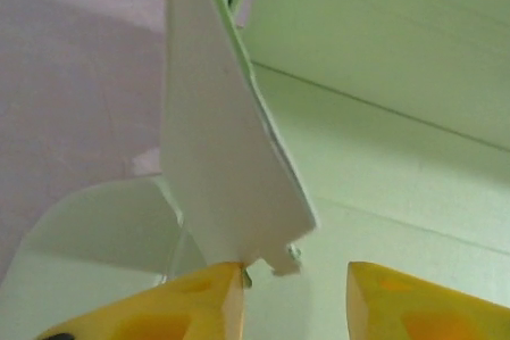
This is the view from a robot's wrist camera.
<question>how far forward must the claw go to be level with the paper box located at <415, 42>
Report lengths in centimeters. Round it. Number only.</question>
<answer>5</answer>
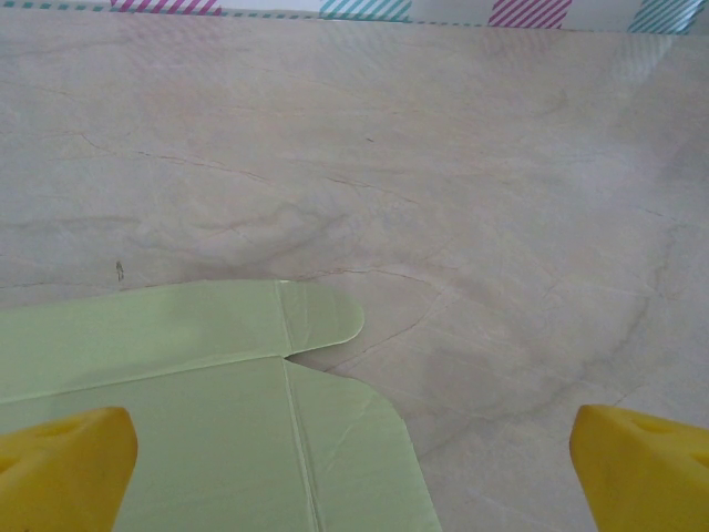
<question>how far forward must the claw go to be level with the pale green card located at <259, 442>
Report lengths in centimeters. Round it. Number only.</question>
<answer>4</answer>
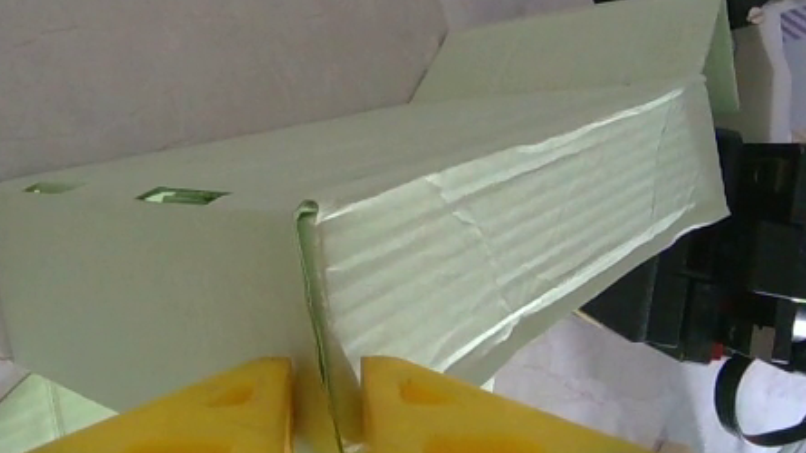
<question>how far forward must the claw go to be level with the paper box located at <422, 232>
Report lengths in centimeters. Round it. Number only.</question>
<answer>2</answer>
